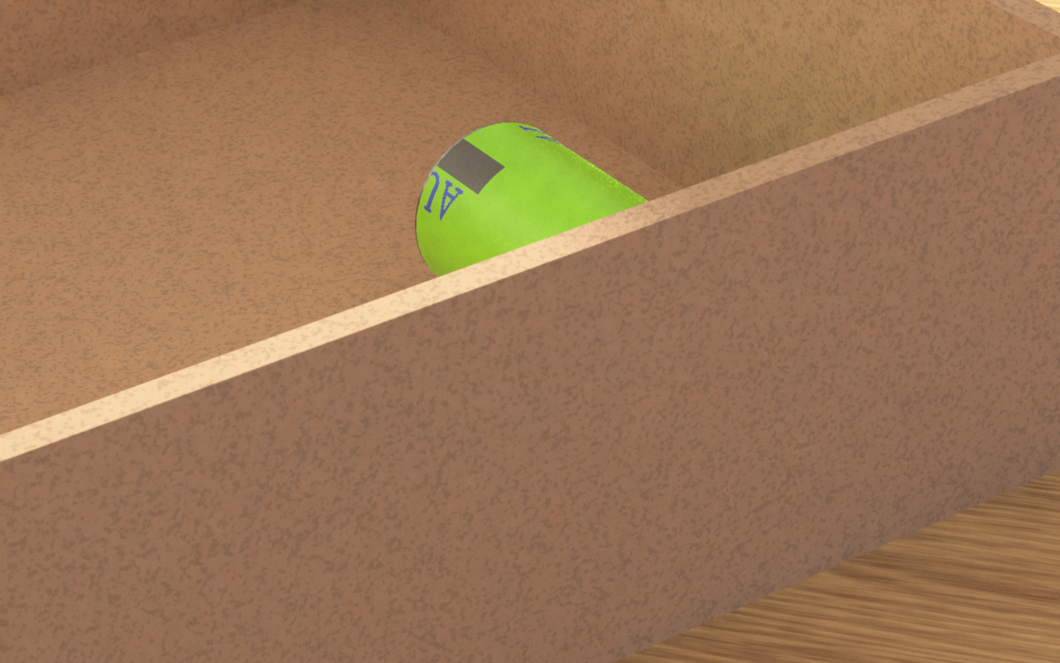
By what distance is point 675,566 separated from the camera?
2.677 feet

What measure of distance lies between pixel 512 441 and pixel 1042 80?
168 millimetres

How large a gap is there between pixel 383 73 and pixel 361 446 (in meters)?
0.384

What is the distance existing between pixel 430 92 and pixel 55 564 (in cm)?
41.4

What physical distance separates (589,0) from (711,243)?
27.7cm

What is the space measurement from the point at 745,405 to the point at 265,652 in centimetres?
13.9

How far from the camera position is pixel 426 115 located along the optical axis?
108.0 cm

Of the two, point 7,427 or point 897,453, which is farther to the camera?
point 7,427

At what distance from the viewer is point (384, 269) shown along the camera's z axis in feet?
3.253

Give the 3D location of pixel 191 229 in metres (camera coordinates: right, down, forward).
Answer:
(-0.106, -0.032, 1.020)

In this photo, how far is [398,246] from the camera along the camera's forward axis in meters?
1.004

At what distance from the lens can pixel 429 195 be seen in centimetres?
94.8

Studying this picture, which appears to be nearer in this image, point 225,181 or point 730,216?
point 730,216

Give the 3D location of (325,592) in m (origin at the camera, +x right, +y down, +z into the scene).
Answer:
(-0.047, 0.060, 0.755)

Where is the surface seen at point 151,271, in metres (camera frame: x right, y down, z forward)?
(-0.116, -0.018, 0.998)

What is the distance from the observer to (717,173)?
1006 mm

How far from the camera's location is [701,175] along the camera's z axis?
1.015 m

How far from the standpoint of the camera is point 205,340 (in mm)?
961

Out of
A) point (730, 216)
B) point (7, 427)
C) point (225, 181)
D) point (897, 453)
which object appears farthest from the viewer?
point (225, 181)

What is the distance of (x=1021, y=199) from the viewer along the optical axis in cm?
83.1

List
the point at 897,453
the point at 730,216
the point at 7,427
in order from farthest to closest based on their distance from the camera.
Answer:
the point at 7,427, the point at 897,453, the point at 730,216

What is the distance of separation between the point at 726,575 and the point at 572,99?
28.1 centimetres
